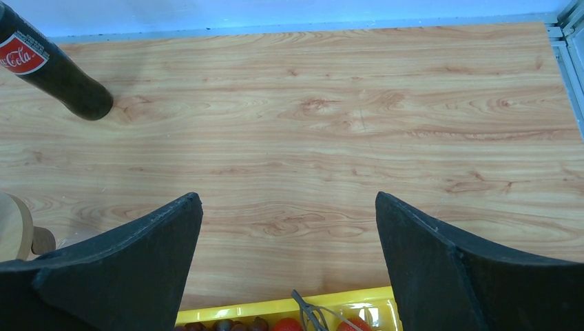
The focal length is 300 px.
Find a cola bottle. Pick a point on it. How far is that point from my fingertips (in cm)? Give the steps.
Where the fingertips would meet: at (277, 199), depth ≈ 14.9 cm
Cola bottle: at (33, 58), depth ≈ 36.8 cm
Ahead = object depth - fingertip depth = 36.8 - 14.9 = 21.9 cm
Right of the fingertips ≈ -31.6 cm
Down from the fingertips ≈ -15.1 cm
Distance = sqrt(ahead^2 + right^2 + down^2) = sqrt(21.9^2 + (-31.6)^2 + (-15.1)^2) = 41.3 cm
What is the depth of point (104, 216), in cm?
43.0
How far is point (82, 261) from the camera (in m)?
0.066
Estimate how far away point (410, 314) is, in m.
0.105
